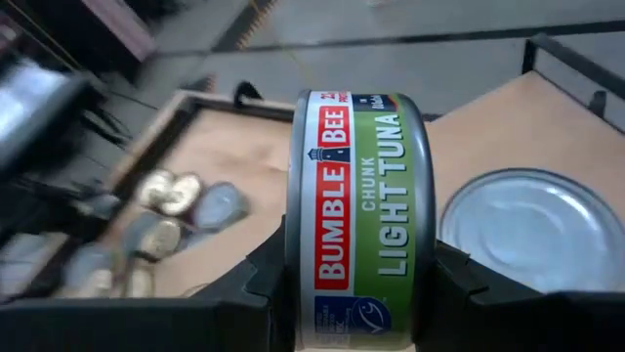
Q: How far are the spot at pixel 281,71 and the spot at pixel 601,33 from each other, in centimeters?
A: 187.2 centimeters
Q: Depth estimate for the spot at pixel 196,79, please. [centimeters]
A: 301.3 centimeters
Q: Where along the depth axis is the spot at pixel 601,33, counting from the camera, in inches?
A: 56.4 inches
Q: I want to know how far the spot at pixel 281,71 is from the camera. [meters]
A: 2.442 meters
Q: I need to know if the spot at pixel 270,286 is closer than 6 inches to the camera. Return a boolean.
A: true
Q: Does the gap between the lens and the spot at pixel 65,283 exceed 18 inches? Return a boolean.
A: true
